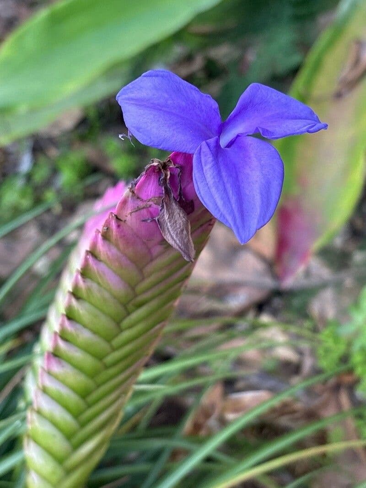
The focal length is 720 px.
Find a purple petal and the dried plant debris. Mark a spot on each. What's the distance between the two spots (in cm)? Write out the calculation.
Purple petal: at (269, 115), depth ≈ 17.5 cm
Dried plant debris: at (172, 210), depth ≈ 18.0 cm
Difference across the image ≈ 3.3 cm
Depth difference = 18.0 - 17.5 = 0.5 cm
Distance = sqrt(difference across the image^2 + depth difference^2) = sqrt(3.3^2 + 0.5^2) = 3.3 cm
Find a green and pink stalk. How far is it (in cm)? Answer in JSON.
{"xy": [104, 326], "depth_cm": 22.1}
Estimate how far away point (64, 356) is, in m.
0.234
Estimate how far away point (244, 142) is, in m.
0.176
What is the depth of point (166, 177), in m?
0.182
